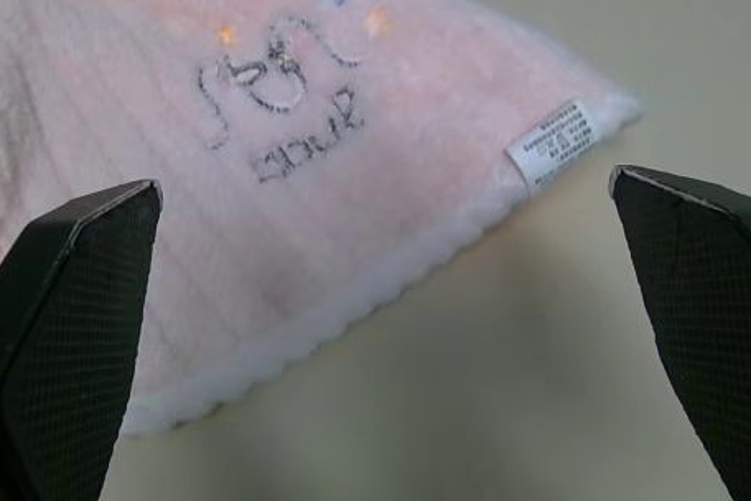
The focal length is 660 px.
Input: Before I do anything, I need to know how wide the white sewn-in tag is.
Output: 14 mm
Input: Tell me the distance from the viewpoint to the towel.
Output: 186 mm
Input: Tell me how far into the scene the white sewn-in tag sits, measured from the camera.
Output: 190 mm
